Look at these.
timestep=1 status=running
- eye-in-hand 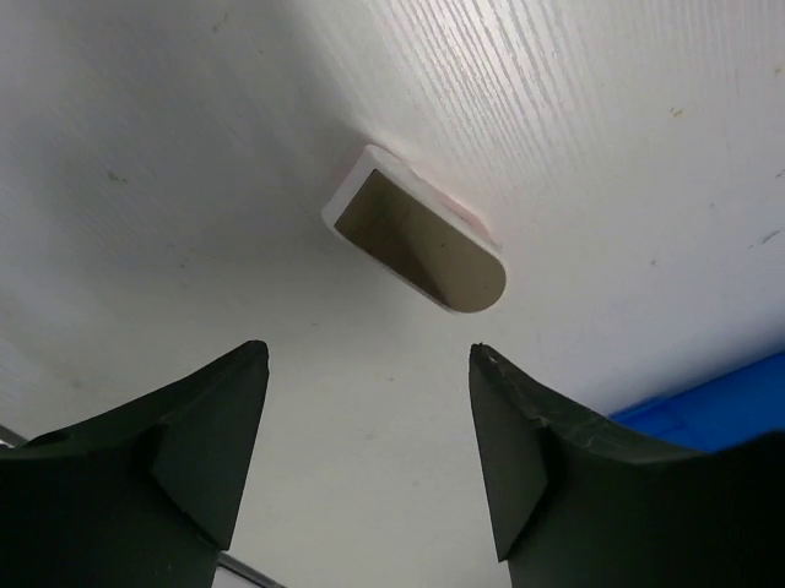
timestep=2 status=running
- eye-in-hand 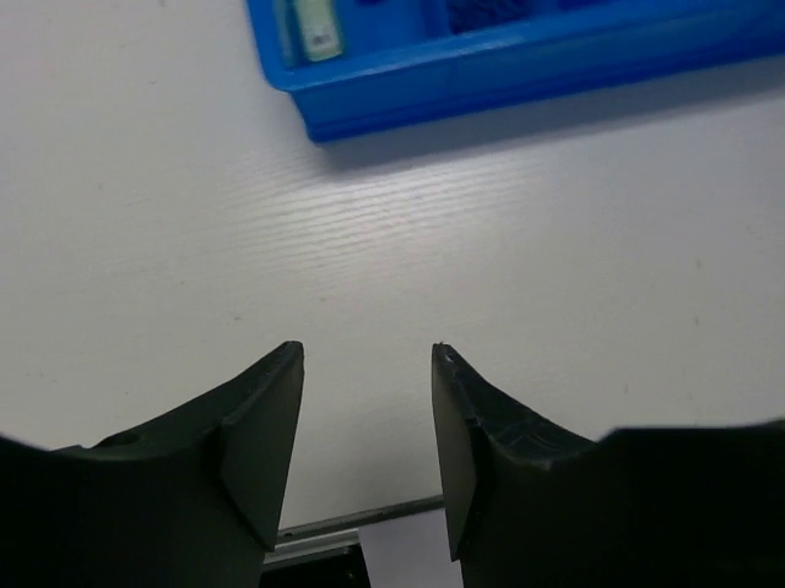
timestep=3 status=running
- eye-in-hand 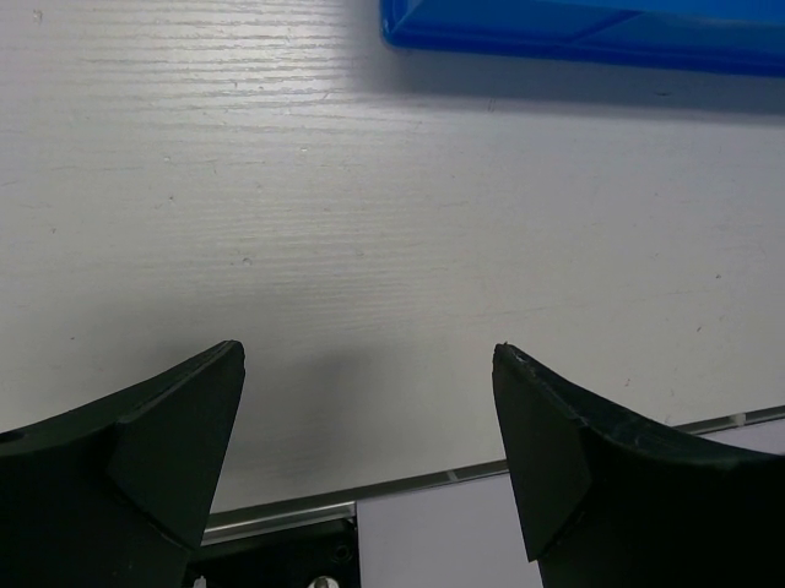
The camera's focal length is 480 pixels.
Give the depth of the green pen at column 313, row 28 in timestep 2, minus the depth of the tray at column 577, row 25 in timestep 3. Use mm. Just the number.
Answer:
95
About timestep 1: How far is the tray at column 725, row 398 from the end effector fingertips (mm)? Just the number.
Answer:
216
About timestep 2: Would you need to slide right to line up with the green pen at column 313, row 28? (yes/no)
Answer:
no
